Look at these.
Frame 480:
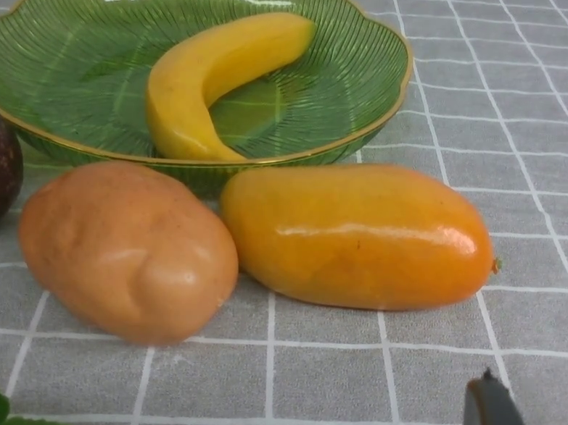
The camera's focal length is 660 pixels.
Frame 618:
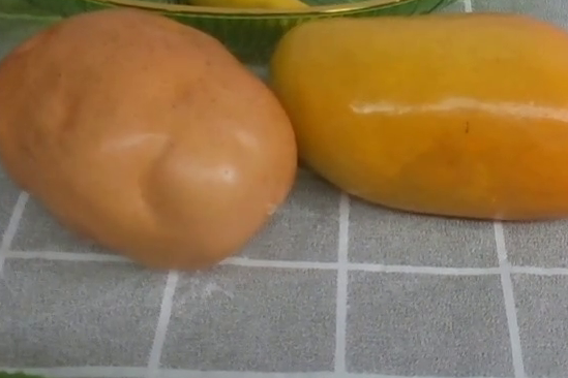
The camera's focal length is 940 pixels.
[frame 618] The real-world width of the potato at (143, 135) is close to 8.4 centimetres.
